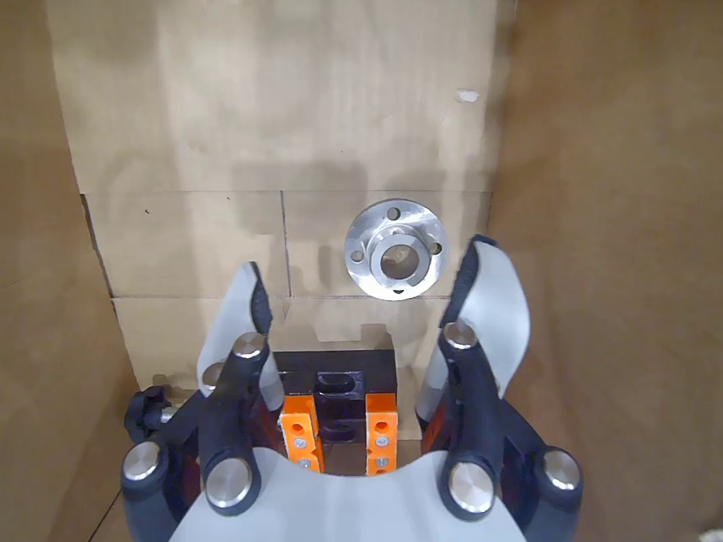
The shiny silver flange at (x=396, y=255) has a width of 0.057 m.
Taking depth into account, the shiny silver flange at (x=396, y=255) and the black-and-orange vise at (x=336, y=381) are 0.081 m apart.
